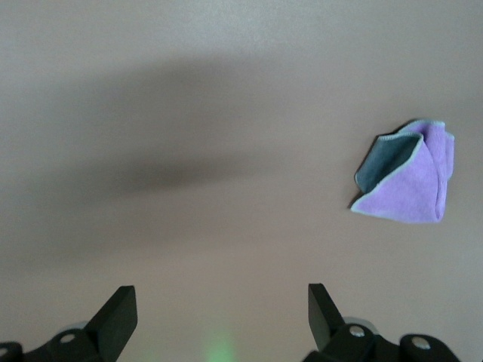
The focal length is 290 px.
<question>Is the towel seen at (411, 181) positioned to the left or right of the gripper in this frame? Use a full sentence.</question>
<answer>The towel seen at (411, 181) lies to the gripper's right.</answer>
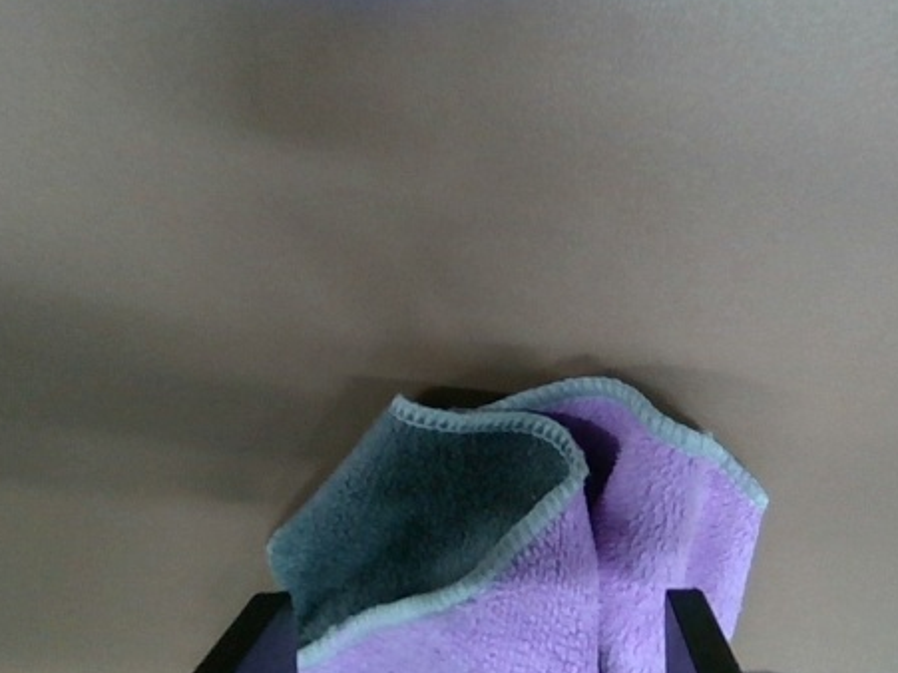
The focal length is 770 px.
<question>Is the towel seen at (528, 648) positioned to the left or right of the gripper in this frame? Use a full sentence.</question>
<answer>The towel seen at (528, 648) lies to the gripper's right.</answer>
